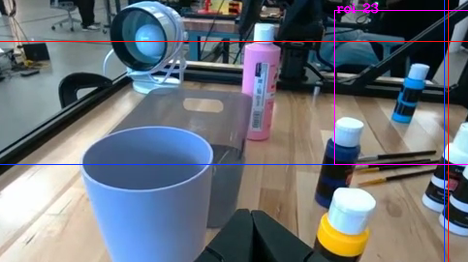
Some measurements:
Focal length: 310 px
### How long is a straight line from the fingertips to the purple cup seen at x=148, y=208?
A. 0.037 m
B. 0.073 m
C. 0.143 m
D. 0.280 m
B. 0.073 m

